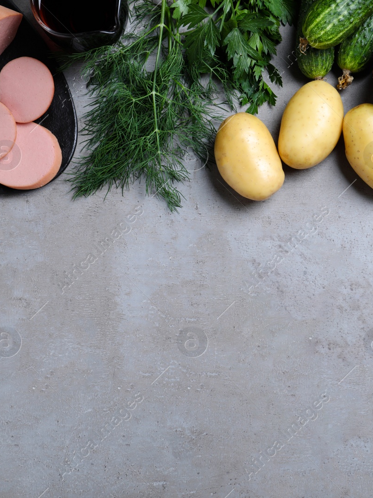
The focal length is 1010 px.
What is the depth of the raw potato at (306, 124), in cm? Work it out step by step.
Edges: (310, 81), (310, 167)
Physical size ~ 7.5 cm
Size in pixels = 167 - 81 = 86 px
Depth = focal length * physical size / size in pixels = 1010 * 7.5 / 86 = 88.1 cm
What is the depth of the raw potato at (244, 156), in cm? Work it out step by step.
Edges: (248, 113), (248, 198)
Physical size ~ 7.5 cm
Size in pixels = 198 - 113 = 85 px
Depth = focal length * physical size / size in pixels = 1010 * 7.5 / 85 = 89.1 cm
